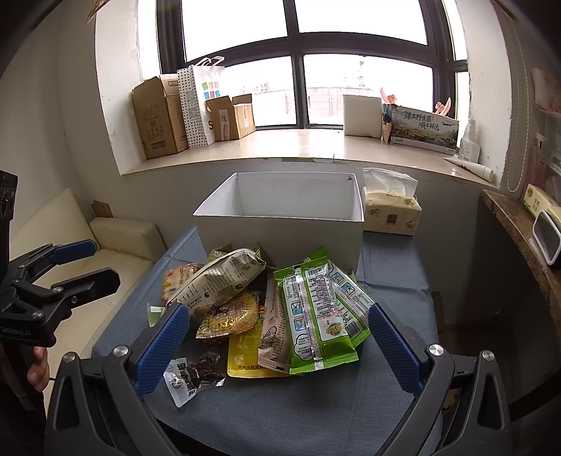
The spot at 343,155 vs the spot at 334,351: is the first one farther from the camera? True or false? true
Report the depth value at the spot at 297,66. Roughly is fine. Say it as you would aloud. thirty-one inches
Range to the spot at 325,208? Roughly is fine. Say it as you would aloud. twenty inches
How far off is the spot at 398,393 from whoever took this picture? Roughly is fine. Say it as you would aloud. eight inches
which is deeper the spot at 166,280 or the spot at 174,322 the spot at 166,280
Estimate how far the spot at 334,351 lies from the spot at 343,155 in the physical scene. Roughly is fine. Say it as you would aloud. twenty inches
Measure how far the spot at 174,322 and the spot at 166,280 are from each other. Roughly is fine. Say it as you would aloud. thirteen inches
